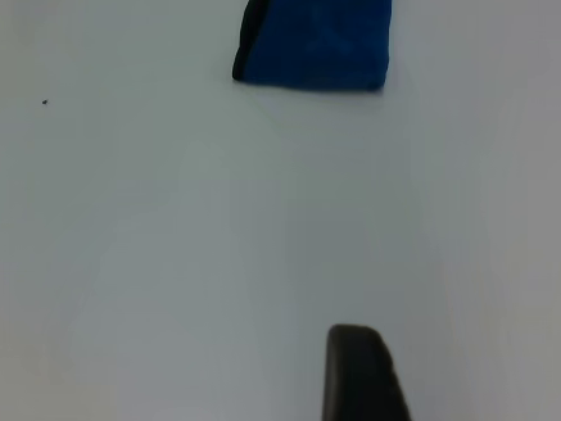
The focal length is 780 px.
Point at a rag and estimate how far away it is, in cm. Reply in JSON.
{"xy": [320, 31], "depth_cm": 59.5}
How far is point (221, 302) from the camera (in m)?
0.503
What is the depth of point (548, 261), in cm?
50.4
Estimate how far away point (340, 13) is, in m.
0.602
